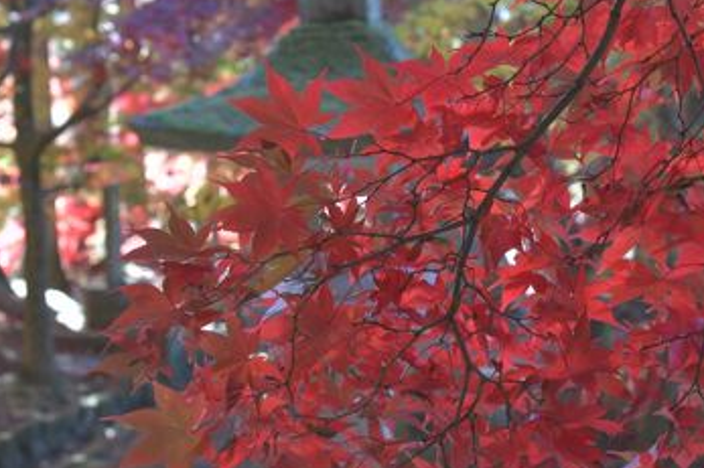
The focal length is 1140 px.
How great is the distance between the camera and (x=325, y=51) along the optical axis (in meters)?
3.69

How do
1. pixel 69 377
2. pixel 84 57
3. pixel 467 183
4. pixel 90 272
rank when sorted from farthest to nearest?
1. pixel 90 272
2. pixel 69 377
3. pixel 84 57
4. pixel 467 183

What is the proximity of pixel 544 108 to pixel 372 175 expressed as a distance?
0.28 meters

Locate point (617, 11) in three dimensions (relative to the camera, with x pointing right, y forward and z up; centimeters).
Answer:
(30, 129, 25)

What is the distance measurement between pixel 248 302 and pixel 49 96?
8563 millimetres

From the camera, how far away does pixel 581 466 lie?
4.73 feet

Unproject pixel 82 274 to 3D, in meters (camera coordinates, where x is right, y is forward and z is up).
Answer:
(-2.76, 11.53, -0.42)

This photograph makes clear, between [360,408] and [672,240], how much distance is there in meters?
0.47

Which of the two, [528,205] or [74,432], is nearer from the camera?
[528,205]

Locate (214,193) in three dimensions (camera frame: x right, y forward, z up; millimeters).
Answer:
(-1033, 8468, 303)

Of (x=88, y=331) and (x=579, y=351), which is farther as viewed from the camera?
(x=88, y=331)

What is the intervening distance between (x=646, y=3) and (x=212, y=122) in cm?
216

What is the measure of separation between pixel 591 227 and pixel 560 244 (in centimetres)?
7

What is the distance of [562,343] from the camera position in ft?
5.01

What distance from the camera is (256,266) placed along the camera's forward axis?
4.17ft

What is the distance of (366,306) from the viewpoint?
150cm

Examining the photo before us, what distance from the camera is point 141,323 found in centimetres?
133

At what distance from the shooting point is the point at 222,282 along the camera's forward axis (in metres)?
1.31

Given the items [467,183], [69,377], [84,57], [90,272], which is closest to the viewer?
[467,183]

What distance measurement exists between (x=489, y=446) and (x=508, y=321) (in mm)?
214

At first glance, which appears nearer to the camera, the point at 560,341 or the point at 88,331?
the point at 560,341

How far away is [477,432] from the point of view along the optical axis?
5.00ft

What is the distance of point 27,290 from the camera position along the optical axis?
820 cm
